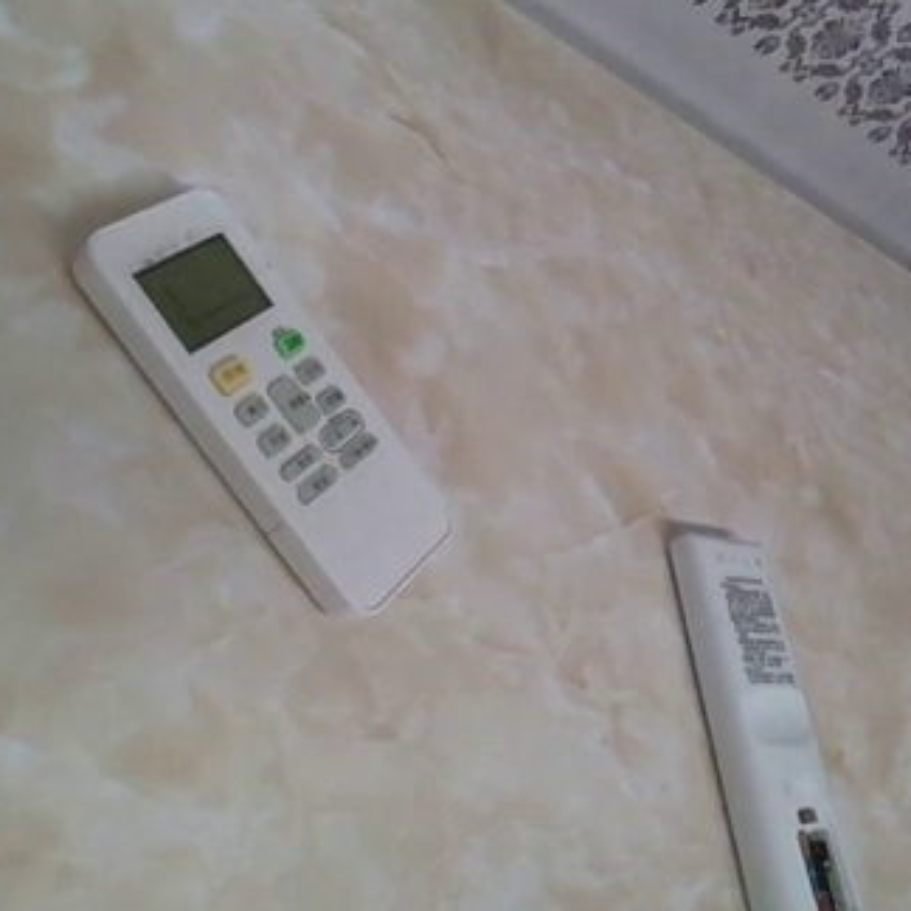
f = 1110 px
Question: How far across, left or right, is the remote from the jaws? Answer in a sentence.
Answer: It comes to 0.101 m to the right.

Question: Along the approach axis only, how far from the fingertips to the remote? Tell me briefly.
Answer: 0.235 m forward.

